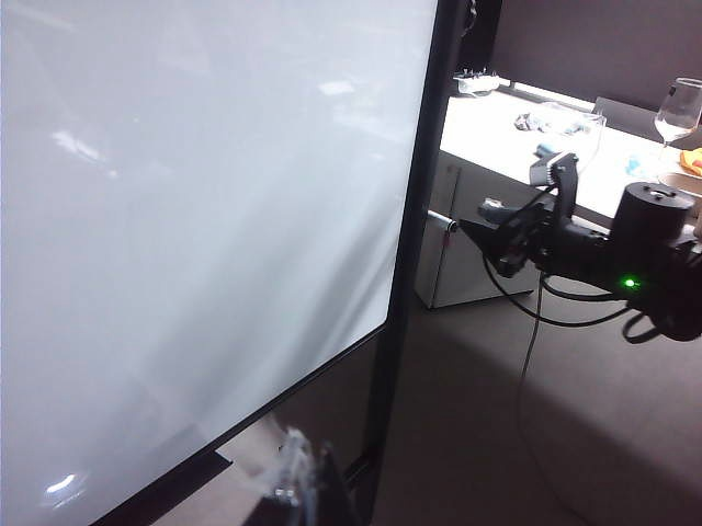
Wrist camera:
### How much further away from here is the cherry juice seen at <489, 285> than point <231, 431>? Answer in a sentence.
I can't see the cherry juice here.

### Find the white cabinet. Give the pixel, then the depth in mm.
<466, 269>, 1857 mm

